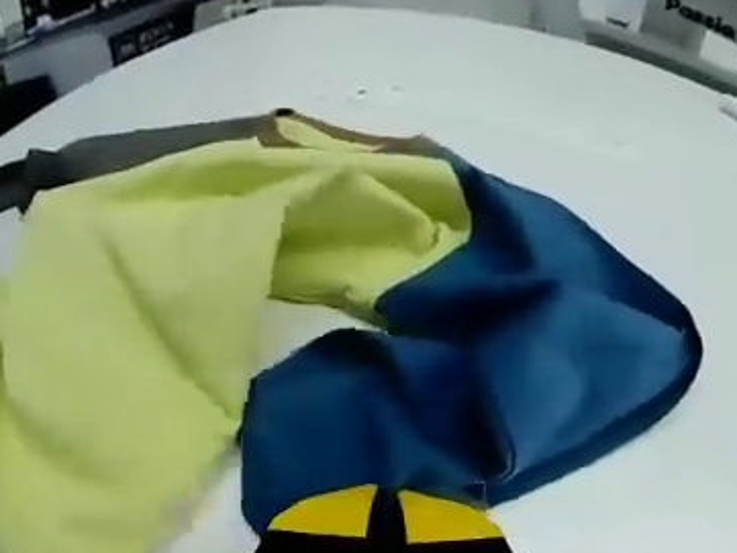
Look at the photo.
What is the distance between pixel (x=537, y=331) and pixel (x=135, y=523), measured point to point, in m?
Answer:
0.156 metres
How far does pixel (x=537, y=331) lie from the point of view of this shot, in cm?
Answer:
14.6 centimetres
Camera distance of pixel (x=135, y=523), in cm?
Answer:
11.1 centimetres
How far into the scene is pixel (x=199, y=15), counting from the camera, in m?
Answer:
1.848 metres
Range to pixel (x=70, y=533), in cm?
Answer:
9.6 centimetres
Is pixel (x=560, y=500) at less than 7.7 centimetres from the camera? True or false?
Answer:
false
